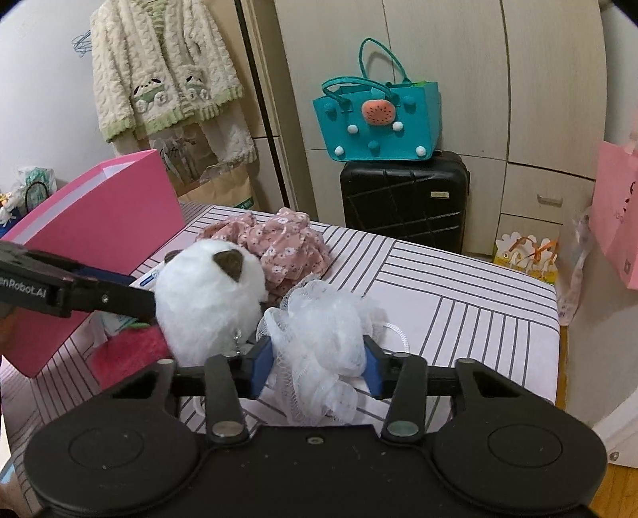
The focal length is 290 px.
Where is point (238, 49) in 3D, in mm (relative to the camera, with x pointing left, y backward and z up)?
(298, -895, 898)

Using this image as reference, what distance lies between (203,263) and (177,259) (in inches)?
0.86

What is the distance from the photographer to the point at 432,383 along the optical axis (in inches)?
3.22

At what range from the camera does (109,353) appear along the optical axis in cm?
14.4

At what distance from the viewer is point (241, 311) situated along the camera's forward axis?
0.542ft

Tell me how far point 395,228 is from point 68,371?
0.800 m

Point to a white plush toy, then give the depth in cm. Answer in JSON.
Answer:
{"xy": [209, 294], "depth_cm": 15.5}

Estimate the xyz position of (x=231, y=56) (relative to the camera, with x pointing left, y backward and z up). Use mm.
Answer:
(329, -916, 882)

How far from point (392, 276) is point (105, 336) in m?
0.212

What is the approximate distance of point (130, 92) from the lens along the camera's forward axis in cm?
70.4

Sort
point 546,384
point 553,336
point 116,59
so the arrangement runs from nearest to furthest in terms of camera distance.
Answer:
point 546,384 → point 553,336 → point 116,59

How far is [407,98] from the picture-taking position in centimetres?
59.8

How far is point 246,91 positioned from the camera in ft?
3.398

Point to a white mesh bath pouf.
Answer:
(323, 343)

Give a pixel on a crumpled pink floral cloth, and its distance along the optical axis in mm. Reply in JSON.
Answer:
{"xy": [279, 246], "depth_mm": 200}

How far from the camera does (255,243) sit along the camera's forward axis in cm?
20.7

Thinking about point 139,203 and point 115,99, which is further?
point 115,99

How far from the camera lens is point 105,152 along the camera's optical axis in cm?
117.5

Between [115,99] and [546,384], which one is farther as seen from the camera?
[115,99]

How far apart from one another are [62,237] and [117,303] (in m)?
0.158
